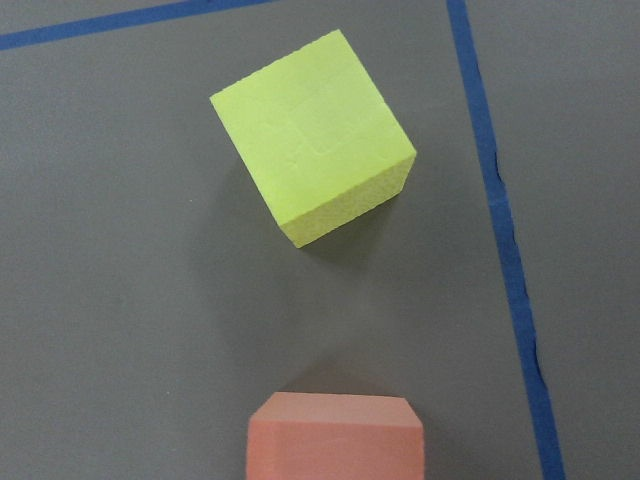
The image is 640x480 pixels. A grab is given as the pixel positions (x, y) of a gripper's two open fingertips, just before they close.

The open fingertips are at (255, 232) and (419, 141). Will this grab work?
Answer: Yes

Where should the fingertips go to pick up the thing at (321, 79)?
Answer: [[237, 194], [396, 107]]

